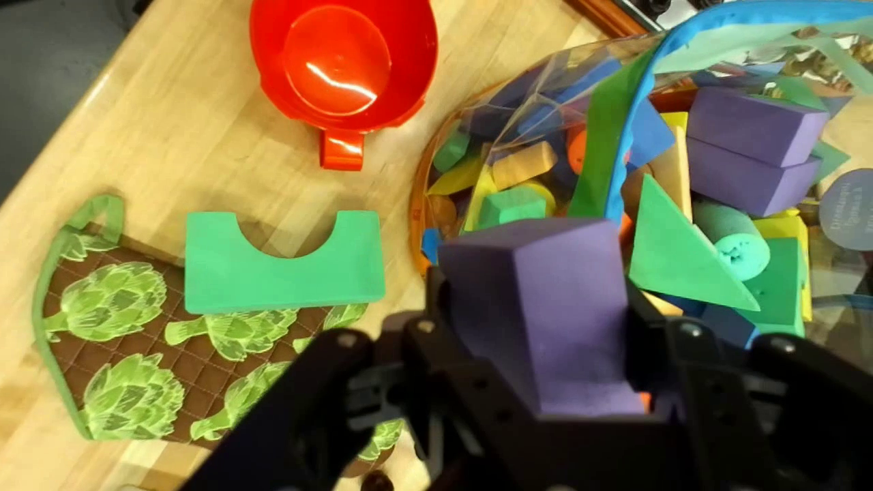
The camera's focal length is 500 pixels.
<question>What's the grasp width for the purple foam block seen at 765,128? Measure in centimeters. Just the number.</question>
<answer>3.8</answer>
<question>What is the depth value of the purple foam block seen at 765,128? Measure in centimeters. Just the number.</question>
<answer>33.6</answer>
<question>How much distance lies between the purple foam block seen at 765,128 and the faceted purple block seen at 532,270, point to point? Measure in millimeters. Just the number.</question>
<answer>295</answer>
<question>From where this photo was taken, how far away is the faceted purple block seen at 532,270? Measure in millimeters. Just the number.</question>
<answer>132</answer>
